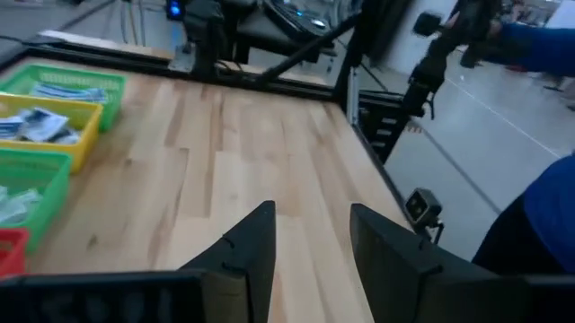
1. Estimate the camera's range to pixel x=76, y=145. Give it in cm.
Its depth is about 36.2 centimeters.
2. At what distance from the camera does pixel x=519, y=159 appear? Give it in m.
It's 2.543 meters away.
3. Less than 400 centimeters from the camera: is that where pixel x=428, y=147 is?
Yes
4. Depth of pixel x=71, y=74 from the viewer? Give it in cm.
Maybe 50.7 centimeters.
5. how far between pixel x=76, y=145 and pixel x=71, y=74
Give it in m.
I get 0.230 meters.
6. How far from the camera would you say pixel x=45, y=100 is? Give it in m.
The camera is 0.417 meters from pixel x=45, y=100.
